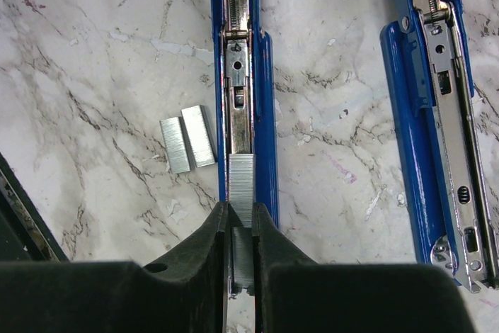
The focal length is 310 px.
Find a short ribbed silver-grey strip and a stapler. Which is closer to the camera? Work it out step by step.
Short ribbed silver-grey strip: pixel (170, 125), depth ≈ 18.1 cm
Stapler: pixel (422, 38), depth ≈ 14.0 cm
Depths: 14.0 < 18.1
Closer to the camera: stapler
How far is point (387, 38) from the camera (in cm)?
16.1
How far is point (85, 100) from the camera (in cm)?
19.2
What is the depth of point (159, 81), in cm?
18.5
